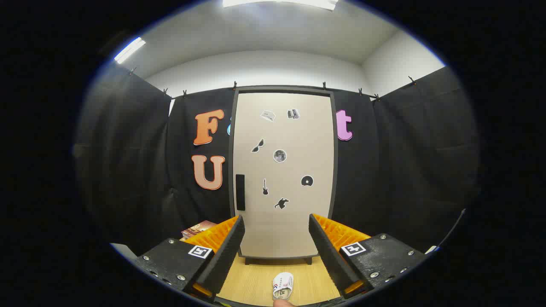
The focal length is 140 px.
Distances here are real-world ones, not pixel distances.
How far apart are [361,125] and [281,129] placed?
3.010ft

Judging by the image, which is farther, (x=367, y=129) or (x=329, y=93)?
(x=367, y=129)

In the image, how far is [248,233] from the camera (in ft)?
1.520

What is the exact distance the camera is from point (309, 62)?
1.167 meters

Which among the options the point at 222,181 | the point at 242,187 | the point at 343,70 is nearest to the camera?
the point at 242,187

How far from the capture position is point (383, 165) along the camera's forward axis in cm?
94.1

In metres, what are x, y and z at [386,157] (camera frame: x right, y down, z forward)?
(0.923, -0.019, 0.914)

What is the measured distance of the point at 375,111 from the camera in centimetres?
101.7

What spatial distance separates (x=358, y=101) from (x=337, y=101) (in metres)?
0.234

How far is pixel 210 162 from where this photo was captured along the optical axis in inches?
39.53

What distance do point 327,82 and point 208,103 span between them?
3.815ft

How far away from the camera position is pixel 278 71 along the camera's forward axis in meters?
1.142

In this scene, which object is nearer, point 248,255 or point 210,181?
point 248,255

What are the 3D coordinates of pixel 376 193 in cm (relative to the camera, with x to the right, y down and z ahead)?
(86.2, 34.1, 95.6)

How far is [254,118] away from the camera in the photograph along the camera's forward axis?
46.5 cm

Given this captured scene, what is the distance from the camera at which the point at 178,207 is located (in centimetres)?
95.4

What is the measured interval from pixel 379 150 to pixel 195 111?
168.3cm
